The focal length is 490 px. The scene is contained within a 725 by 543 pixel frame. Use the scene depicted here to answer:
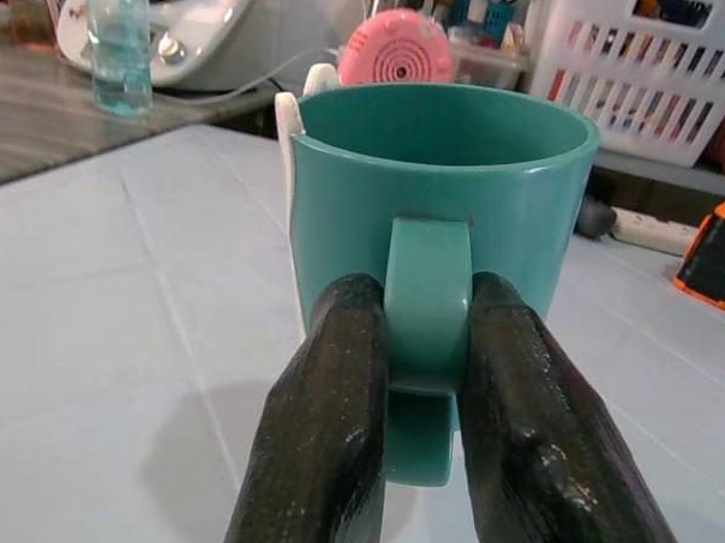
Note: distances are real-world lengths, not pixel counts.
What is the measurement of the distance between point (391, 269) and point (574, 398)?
3.6 cm

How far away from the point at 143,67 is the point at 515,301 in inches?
26.67

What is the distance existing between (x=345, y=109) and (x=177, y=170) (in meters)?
0.393

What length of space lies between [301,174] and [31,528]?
16.0 cm

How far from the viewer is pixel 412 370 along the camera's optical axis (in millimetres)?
81

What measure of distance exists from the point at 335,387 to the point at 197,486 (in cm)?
16.3

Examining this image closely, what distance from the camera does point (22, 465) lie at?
19.1 cm

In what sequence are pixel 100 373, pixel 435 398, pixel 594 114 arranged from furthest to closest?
pixel 594 114 → pixel 100 373 → pixel 435 398

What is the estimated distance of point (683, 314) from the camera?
1.382ft

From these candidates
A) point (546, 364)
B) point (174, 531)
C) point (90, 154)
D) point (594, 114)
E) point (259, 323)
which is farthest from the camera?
point (594, 114)

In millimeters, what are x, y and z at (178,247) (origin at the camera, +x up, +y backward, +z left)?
(18, -361, 136)

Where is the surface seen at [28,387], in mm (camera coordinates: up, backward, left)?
(-53, -223, 151)

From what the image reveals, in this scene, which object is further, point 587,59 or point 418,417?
point 587,59

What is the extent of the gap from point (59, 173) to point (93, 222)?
11.1cm

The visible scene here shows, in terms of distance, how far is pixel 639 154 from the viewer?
1.924 ft

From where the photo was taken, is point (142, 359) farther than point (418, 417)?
Yes

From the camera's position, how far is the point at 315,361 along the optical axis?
0.067 meters

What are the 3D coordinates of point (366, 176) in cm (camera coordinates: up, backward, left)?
(1.9, -9.8, -0.1)

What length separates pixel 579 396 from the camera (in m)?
0.063

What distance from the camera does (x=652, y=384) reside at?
0.319 meters

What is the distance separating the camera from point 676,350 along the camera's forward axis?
1.193ft

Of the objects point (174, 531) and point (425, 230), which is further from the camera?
point (174, 531)

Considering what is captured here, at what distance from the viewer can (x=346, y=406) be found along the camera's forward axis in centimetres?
6.1
